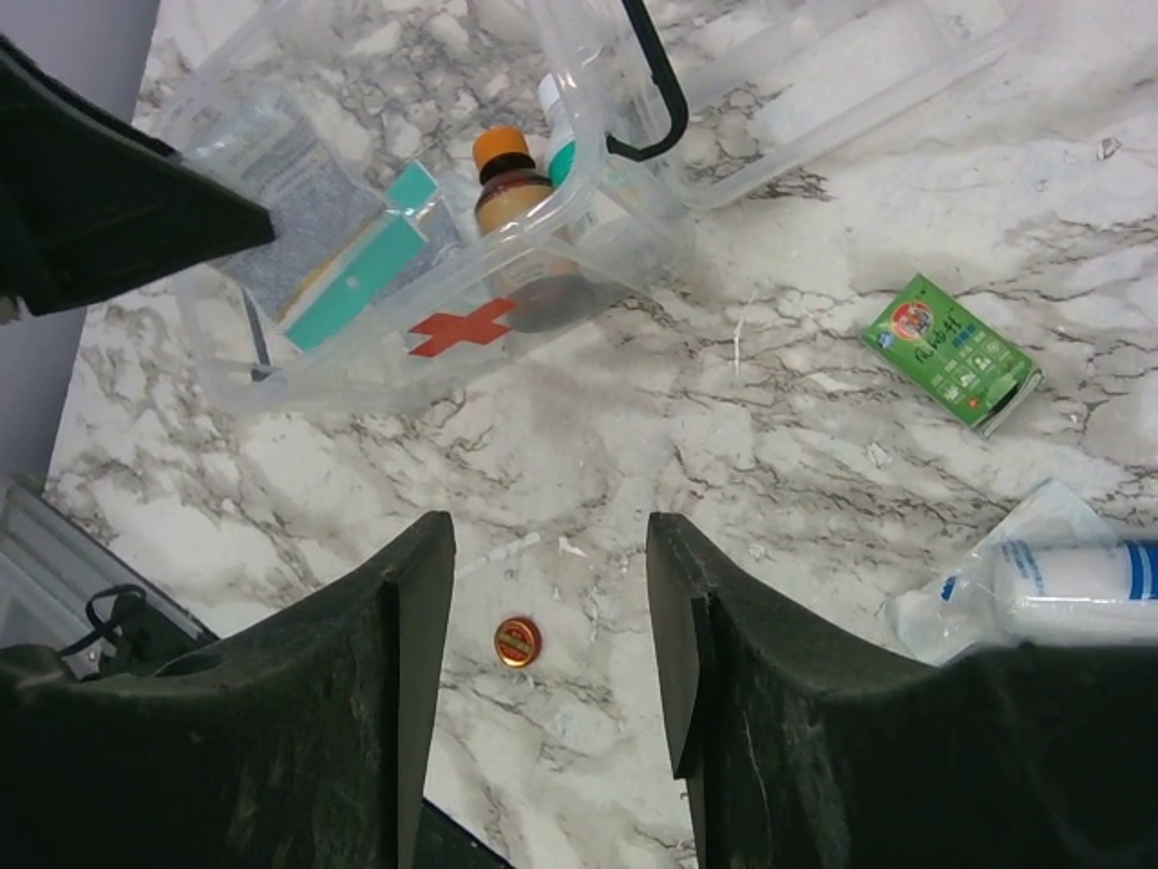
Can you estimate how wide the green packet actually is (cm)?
3.3 cm
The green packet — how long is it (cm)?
6.0 cm
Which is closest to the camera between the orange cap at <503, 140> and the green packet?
the green packet
